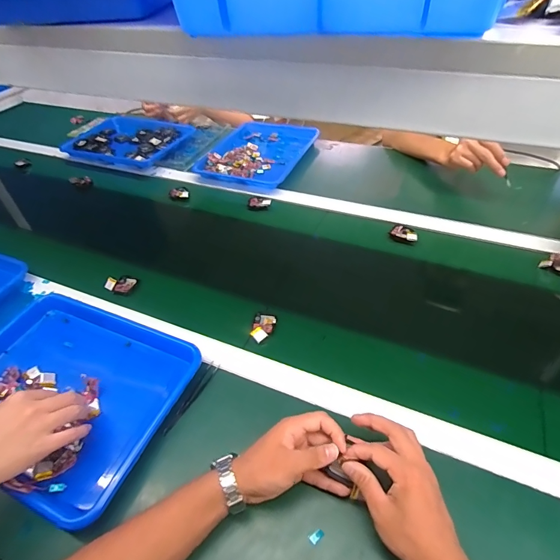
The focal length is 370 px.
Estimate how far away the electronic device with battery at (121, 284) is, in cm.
69.9
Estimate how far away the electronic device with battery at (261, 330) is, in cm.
59.9
